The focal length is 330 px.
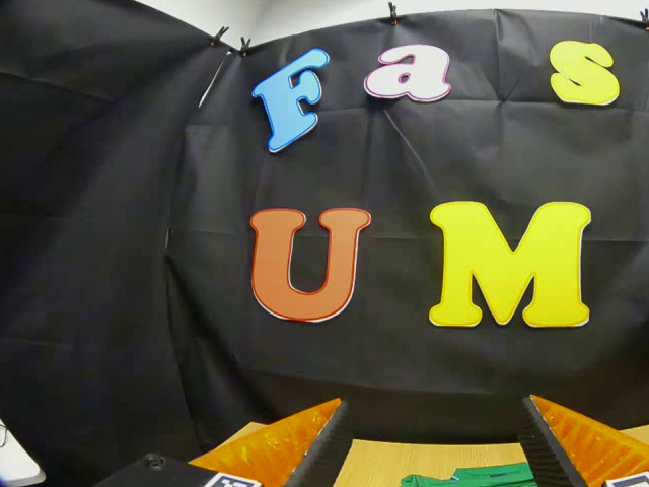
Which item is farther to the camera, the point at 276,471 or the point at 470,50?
the point at 470,50

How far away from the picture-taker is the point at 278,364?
743mm

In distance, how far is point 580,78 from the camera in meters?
0.510

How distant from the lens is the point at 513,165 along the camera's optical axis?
1.913ft

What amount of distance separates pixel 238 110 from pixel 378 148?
1.497ft

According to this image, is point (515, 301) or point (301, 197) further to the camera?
point (301, 197)

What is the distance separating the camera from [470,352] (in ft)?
1.913

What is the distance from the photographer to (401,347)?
2.094 ft

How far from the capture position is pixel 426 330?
2.039 ft

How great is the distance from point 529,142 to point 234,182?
2.384 feet

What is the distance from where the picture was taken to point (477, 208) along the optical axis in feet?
1.961

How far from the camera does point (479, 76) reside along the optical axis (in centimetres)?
62.0

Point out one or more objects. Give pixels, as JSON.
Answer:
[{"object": "black cloth wall", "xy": [105, 195]}]

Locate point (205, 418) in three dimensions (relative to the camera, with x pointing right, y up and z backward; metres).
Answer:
(-0.420, -0.559, -0.813)

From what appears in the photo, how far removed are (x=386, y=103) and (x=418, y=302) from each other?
0.517 metres

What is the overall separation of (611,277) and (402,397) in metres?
0.560

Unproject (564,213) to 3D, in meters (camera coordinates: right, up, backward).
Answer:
(0.477, 0.078, -0.524)
